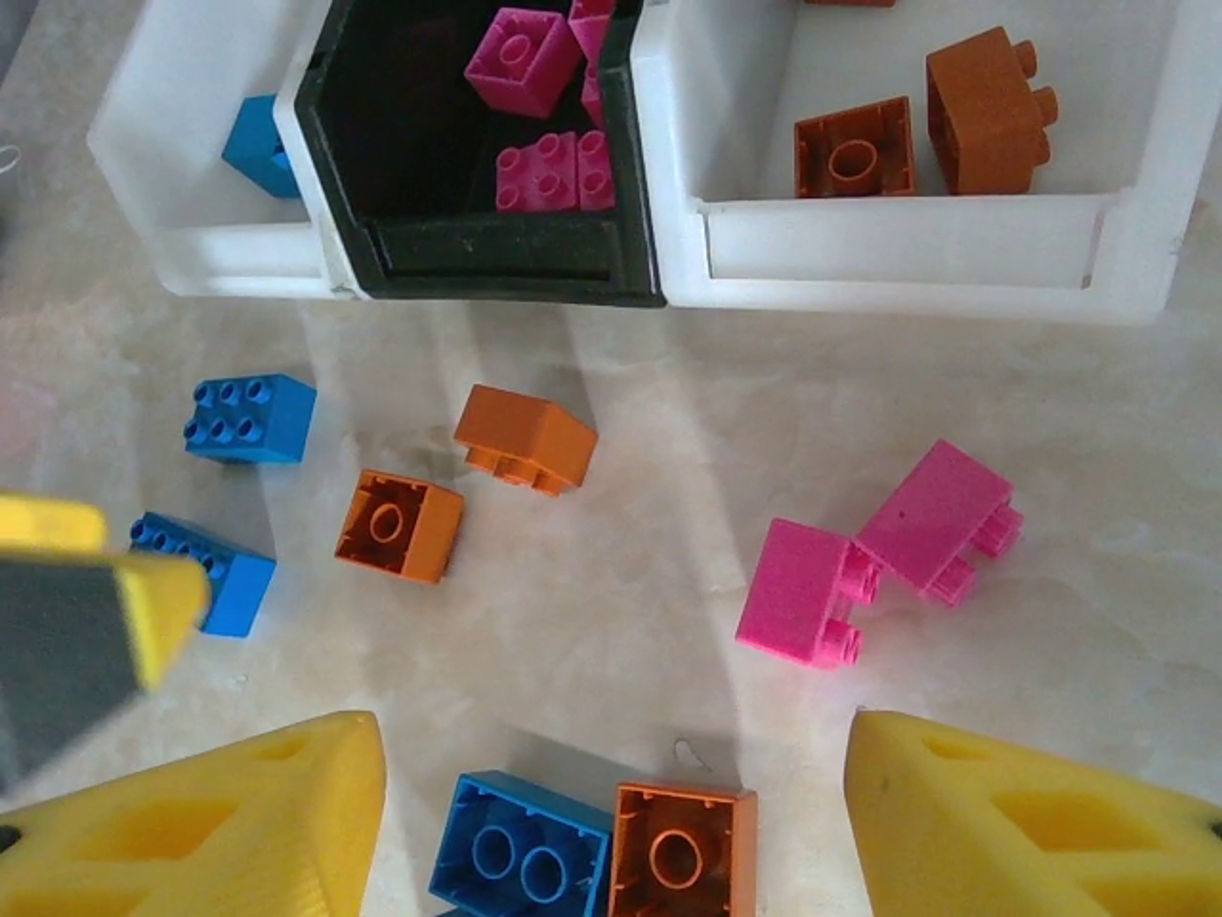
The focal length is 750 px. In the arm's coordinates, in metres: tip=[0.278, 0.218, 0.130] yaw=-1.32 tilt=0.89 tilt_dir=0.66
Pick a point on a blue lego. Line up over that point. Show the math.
Blue lego: at (520, 851)
Spot straight below the gripper: (814, 742)
Error right in the picture ≈ -0.074 m
Error up in the picture ≈ -0.027 m
Picture right, in the arm's axes = (cos(yaw), sin(yaw)) = (cos(-1.32), sin(-1.32)) = (0.248, -0.969)
Picture up, in the arm's axes = (-sin(yaw), cos(yaw)) = (0.969, 0.248)
Move = error right × picture right + error up × picture up = -0.074 × (0.248, -0.969) + (-0.027) × (0.969, 0.248) = (-0.045, 0.065) m
Goal = tip + move = (0.278, 0.218) + (-0.045, 0.065) = (0.233, 0.283) m
Length of the move = √((-0.045)² + 0.065²) = 0.079 m
Lined up before moving (within 0.02 m)? 0.079 ≥ 0.02, so no
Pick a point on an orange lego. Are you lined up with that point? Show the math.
Orange lego: at (682, 854)
Spot straight below the gripper: (814, 742)
Error right in the picture ≈ -0.030 m
Error up in the picture ≈ -0.026 m
Picture right, in the arm's axes = (cos(yaw), sin(yaw)) = (cos(-1.32), sin(-1.32)) = (0.248, -0.969)
Picture up, in the arm's axes = (-sin(yaw), cos(yaw)) = (0.969, 0.248)
Move = error right × picture right + error up × picture up = -0.030 × (0.248, -0.969) + (-0.026) × (0.969, 0.248) = (-0.033, 0.023) m
Goal = tip + move = (0.278, 0.218) + (-0.033, 0.023) = (0.245, 0.241) m
Length of the move = √((-0.033)² + 0.023²) = 0.040 m
Lined up (within 0.02 m)? 0.040 ≥ 0.02, so no
